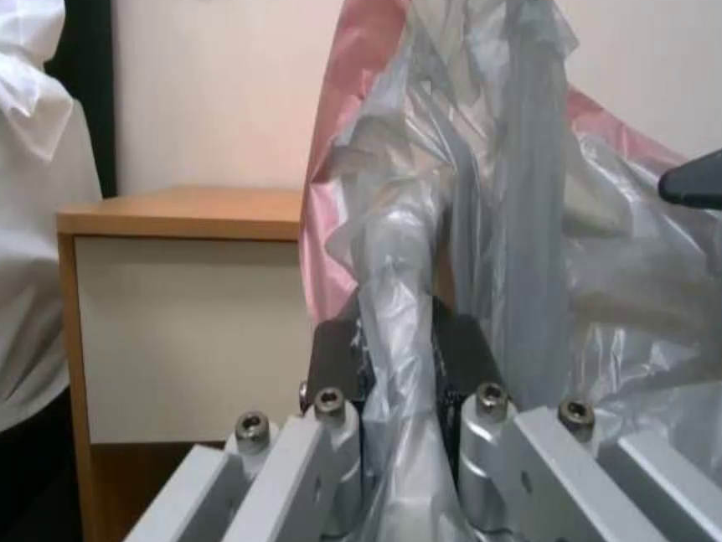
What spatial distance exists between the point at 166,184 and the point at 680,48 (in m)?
0.835

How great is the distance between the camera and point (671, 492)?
7.1 cm

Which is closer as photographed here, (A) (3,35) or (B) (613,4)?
(A) (3,35)

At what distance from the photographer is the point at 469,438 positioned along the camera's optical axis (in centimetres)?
9.6

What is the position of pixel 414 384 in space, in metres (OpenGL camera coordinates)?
(0.014, -0.023, -0.110)

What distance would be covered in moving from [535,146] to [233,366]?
0.320 m

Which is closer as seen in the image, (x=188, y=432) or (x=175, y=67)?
(x=188, y=432)

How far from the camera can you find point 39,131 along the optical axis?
415mm

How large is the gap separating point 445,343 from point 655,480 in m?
0.055

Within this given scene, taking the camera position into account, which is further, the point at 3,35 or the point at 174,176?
the point at 174,176

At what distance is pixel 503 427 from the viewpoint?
9.0 cm

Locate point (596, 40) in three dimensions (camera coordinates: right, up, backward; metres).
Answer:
(0.365, 0.268, -0.634)

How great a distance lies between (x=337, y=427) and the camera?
0.100 m

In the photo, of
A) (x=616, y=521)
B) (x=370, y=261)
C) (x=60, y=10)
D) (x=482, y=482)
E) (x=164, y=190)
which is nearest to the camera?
(x=616, y=521)

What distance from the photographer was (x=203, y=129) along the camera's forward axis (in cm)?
64.2

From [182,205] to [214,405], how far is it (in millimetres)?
153

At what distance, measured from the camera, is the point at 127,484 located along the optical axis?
45.7 centimetres

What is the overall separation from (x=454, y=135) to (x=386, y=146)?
1.02 inches

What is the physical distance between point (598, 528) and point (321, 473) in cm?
5.2

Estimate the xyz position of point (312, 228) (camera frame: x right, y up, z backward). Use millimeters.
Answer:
(-20, 13, -170)

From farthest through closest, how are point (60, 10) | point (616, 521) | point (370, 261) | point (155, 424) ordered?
1. point (60, 10)
2. point (155, 424)
3. point (370, 261)
4. point (616, 521)

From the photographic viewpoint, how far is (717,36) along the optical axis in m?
0.641

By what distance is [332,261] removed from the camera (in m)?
0.162
